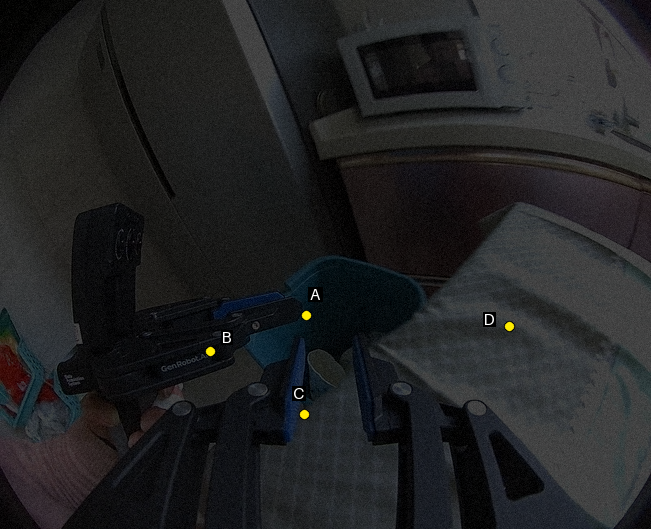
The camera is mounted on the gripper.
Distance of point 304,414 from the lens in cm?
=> 15.8 cm
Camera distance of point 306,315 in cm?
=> 38.9 cm
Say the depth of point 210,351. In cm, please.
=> 10.5 cm
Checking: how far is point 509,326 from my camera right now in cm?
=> 14.9 cm
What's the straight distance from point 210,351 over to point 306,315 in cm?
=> 28.6 cm
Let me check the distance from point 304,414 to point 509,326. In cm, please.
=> 16.4 cm
